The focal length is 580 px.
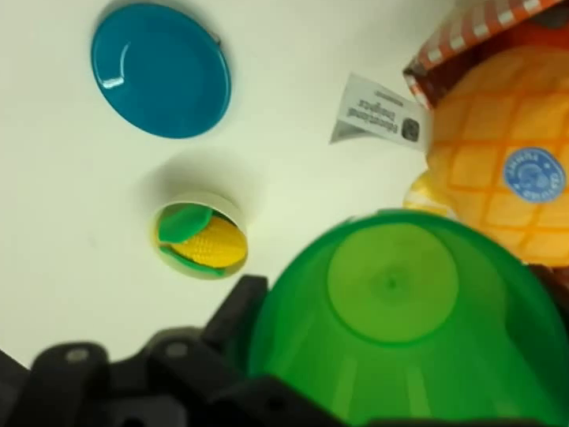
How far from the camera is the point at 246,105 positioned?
0.409 meters

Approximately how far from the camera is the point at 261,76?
39.2cm

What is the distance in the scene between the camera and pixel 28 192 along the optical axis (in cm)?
50.4

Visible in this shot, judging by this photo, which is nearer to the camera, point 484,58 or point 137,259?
point 484,58

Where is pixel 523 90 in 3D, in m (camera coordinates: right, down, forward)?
(0.093, -0.048, 0.227)

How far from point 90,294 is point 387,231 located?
18.50 inches

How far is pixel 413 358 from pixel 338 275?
0.034 metres

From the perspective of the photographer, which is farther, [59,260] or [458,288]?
[59,260]

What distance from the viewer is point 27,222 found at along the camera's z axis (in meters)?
0.531

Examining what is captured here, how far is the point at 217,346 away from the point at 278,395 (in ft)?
0.111

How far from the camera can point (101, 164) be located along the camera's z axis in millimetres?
469

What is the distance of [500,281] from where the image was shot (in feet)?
0.560

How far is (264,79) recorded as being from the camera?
1.291ft

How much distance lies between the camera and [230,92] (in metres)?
0.398

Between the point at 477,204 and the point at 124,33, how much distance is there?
0.852ft

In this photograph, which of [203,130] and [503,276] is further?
[203,130]

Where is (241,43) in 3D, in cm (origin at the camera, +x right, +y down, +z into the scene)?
(-2.9, -11.1, 38.0)

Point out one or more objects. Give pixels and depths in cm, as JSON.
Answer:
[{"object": "blue disc", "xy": [162, 71], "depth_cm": 39.7}, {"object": "green cup", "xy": [413, 357], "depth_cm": 18.0}]
